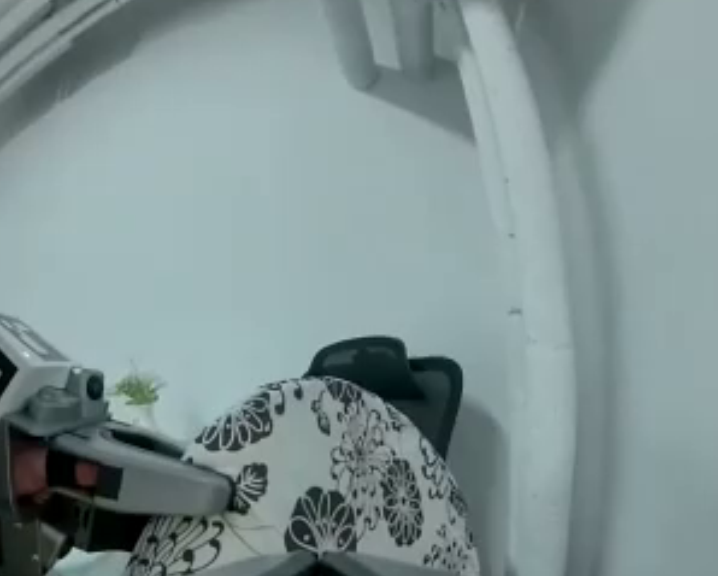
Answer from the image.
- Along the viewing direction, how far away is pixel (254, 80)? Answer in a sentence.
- The camera sees pixel (254, 80) at a depth of 1439 millimeters.
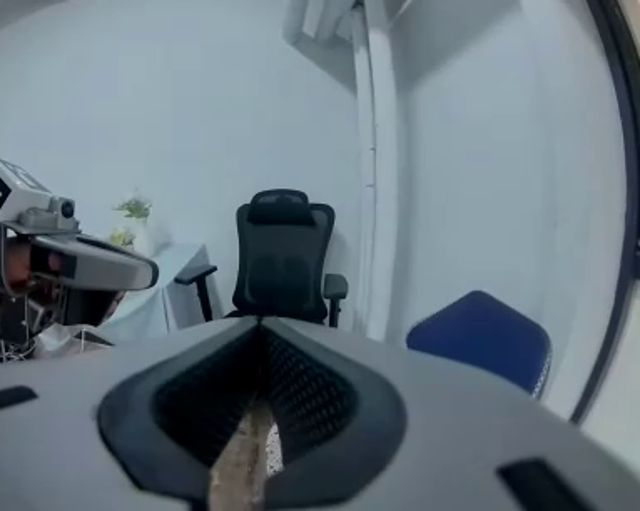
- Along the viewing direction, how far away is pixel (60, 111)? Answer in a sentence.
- The camera sees pixel (60, 111) at a depth of 927 millimeters.
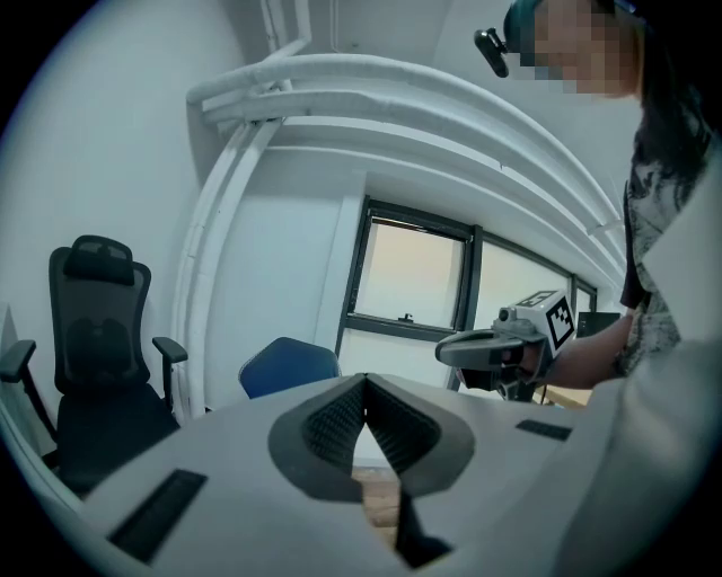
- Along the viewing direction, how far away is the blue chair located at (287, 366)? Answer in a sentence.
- The camera sees the blue chair located at (287, 366) at a depth of 625 millimeters.
